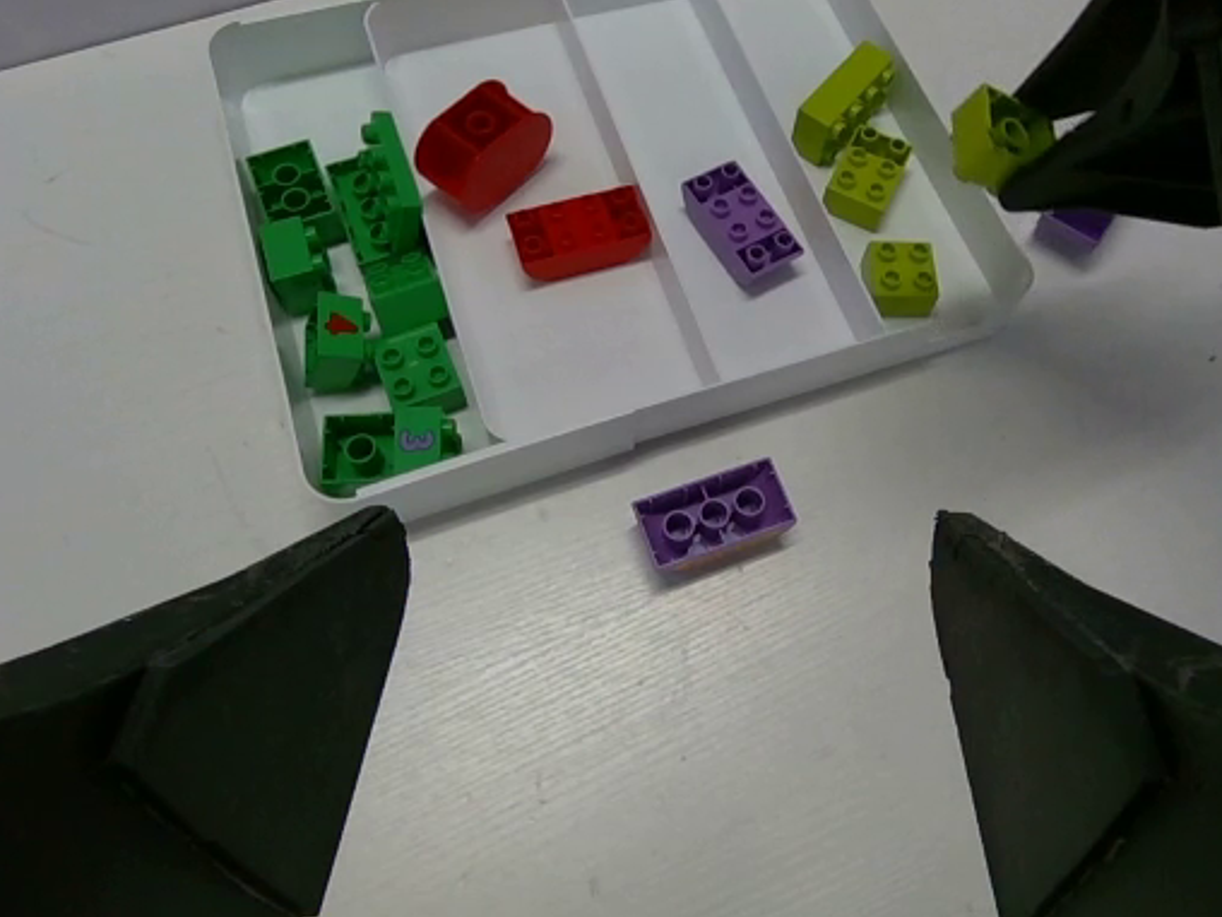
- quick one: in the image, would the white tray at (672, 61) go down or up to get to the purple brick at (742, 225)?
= down
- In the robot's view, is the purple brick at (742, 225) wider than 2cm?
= Yes.
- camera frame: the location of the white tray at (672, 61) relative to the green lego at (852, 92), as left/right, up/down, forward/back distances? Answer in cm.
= left by 9.4, up by 3.1 and forward by 3.9
